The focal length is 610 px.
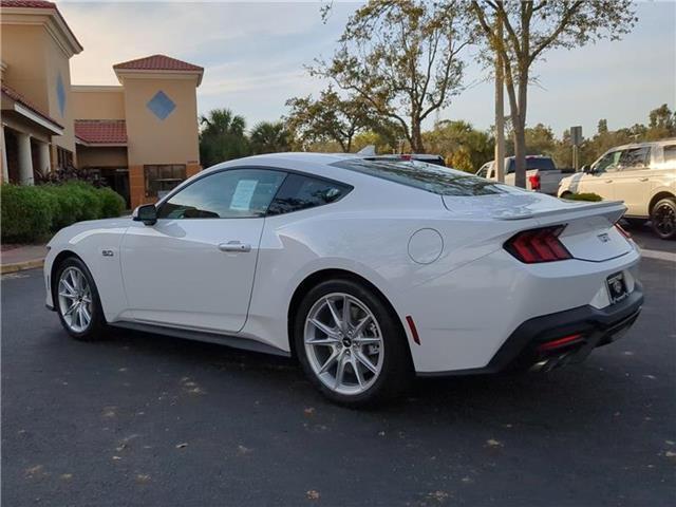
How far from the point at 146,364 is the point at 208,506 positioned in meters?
2.13

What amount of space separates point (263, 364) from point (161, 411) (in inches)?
39.0

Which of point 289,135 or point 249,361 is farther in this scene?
point 289,135

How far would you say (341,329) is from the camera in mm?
3562

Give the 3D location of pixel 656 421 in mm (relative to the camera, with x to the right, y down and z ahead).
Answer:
(1730, 915, 3336)

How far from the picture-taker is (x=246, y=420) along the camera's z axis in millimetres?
3465

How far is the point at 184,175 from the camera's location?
3491 cm

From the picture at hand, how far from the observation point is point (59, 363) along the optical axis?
4.57 meters

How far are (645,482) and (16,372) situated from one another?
402 centimetres

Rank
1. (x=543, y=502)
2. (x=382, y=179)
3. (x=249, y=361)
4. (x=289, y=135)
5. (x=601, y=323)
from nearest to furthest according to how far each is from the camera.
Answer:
(x=543, y=502), (x=601, y=323), (x=382, y=179), (x=249, y=361), (x=289, y=135)

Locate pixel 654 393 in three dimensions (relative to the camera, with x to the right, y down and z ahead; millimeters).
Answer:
(1934, 855, 3754)

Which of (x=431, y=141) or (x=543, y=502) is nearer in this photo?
(x=543, y=502)

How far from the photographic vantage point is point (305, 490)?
106 inches

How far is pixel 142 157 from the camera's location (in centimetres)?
3400

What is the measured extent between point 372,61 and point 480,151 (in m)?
20.8

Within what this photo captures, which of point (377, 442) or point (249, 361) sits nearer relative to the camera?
point (377, 442)

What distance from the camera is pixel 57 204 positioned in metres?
14.8

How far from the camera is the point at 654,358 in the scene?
4.41 metres

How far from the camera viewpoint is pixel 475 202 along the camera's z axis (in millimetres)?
3508

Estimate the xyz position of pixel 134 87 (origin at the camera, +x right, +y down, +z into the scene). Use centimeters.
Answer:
(-1108, -907, 3347)

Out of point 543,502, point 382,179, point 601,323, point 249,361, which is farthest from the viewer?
point 249,361

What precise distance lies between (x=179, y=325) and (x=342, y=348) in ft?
4.61

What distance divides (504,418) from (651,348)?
191cm
